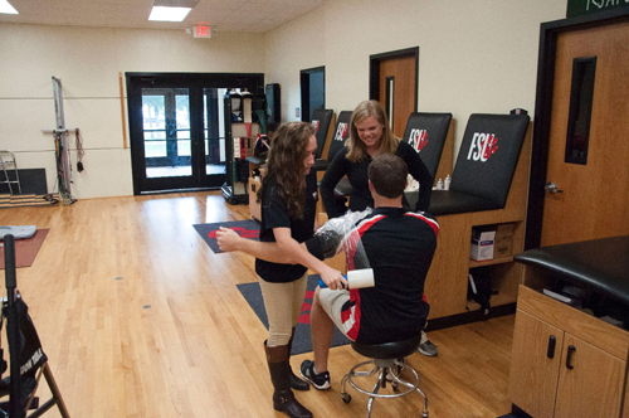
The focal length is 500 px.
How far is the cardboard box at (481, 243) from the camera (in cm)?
342.8
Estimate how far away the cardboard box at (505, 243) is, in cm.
353.9
